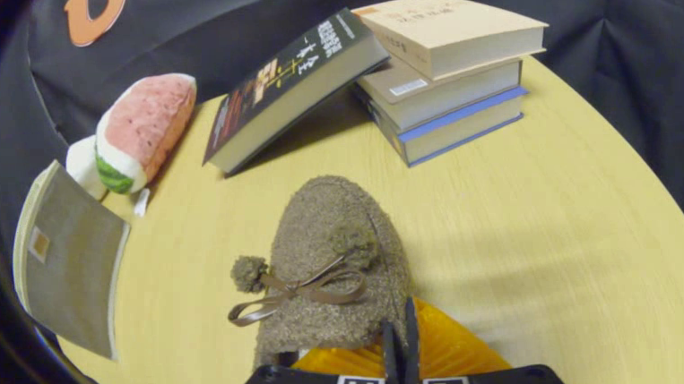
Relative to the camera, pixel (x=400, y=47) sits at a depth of 26.5 cm.
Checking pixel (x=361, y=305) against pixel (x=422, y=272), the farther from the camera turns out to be pixel (x=422, y=272).
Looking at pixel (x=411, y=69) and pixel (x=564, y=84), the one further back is pixel (x=564, y=84).
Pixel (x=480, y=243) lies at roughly 20.6 cm from the camera.
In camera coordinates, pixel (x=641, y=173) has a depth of 17.7 cm.
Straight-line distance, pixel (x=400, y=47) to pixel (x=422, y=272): 25.3 cm.
